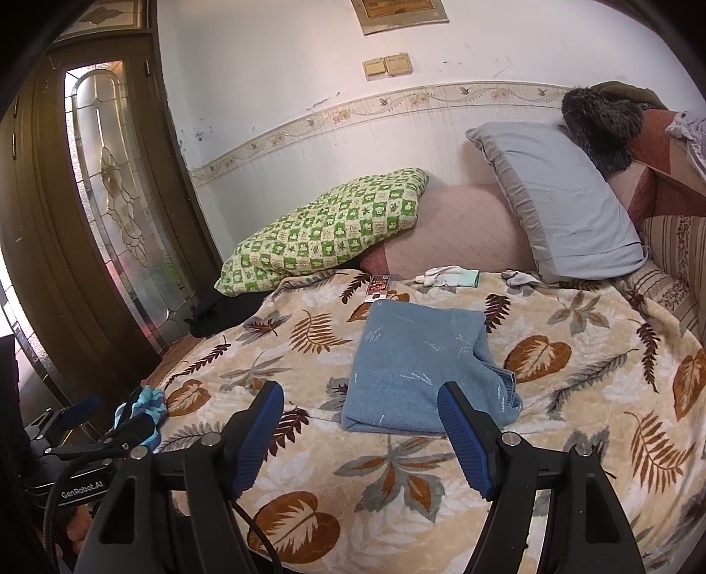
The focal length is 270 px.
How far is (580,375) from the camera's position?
351mm

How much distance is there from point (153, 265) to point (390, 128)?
1.144 m

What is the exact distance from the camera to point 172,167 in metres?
0.969

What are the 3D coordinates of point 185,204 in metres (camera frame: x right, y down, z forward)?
(-0.866, -0.531, 1.085)

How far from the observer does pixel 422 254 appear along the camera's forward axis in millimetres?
742

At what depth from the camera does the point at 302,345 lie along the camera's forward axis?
0.619 m

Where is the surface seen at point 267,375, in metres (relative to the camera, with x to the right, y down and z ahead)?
(-0.196, 0.139, 0.552)

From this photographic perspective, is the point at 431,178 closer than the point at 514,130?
No

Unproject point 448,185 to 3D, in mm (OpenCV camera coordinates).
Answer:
(340, -466, 897)

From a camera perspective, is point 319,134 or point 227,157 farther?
point 227,157

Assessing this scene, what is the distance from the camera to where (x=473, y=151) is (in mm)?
790

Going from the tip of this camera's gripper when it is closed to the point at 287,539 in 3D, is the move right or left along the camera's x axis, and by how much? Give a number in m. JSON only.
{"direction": "left", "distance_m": 0.097}

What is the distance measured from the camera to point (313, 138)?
3.046 feet

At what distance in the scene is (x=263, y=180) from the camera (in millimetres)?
1092

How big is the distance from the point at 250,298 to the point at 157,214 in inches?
29.11

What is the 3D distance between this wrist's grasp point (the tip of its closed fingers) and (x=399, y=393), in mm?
268

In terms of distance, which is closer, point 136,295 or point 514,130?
point 514,130

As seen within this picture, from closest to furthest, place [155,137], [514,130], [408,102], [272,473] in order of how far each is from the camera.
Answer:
[272,473], [514,130], [408,102], [155,137]

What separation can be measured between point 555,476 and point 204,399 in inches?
24.57

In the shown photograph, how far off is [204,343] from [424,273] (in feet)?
2.251

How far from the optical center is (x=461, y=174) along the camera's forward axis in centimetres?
85.3

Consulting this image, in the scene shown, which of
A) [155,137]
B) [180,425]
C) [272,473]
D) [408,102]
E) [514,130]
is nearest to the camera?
[272,473]

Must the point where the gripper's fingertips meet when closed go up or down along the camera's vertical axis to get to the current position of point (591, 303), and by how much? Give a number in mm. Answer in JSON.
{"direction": "up", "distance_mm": 54}

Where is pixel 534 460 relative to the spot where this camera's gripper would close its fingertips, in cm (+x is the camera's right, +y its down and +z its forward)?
(5.7, 1.3, -6.4)

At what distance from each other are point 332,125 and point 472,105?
1.754 feet

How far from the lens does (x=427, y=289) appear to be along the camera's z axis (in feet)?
2.293

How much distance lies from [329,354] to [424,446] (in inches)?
11.54
